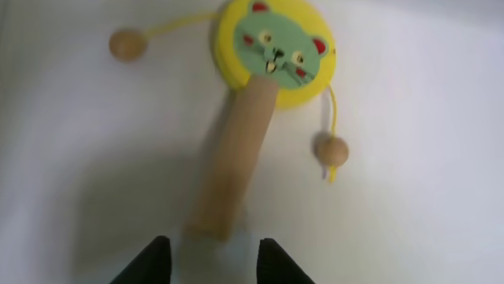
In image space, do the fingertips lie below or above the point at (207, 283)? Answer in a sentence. In the photo, the fingertips are above the point at (207, 283).
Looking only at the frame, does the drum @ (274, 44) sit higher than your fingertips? Yes.
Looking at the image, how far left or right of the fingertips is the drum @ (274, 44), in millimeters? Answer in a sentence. The sideways correction needed to align the end effector with the drum @ (274, 44) is 25mm to the right.
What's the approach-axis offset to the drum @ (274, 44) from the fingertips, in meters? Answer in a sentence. To be level with the drum @ (274, 44), the gripper must still advance 0.065m.
